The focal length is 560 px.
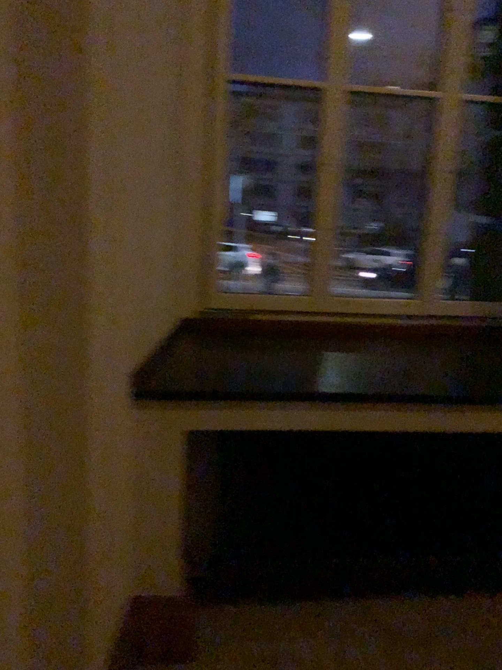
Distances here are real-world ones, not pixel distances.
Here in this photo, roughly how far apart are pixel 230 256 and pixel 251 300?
0.23 m

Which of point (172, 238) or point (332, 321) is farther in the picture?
point (332, 321)

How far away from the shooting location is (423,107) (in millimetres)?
2623

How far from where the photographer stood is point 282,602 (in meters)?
2.10

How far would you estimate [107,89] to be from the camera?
1.34 m

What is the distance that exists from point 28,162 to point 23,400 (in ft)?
1.59

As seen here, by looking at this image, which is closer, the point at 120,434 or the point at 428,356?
the point at 120,434

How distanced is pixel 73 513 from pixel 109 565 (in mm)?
372

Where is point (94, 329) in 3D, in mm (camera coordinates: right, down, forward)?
(-388, 5, 1382)

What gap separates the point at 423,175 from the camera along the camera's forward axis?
2691mm

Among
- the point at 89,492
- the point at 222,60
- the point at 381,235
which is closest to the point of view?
the point at 89,492

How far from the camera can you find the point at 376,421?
1.81 meters

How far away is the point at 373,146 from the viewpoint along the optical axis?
8.73 feet

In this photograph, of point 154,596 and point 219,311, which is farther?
point 219,311

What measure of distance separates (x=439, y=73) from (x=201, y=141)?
1.16 meters

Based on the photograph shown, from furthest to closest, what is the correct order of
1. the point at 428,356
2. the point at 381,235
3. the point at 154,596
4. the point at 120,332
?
the point at 381,235
the point at 428,356
the point at 154,596
the point at 120,332

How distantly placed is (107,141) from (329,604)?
1797 millimetres

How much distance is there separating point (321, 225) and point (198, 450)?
4.13 ft

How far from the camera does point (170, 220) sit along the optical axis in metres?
2.45

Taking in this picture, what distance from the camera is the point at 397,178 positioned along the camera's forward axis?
269cm

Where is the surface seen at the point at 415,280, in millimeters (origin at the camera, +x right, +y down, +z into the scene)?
(830, -238, 2783)

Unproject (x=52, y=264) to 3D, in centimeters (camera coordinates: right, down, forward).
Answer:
(-42, -13, 117)

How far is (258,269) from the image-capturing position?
2.67 m
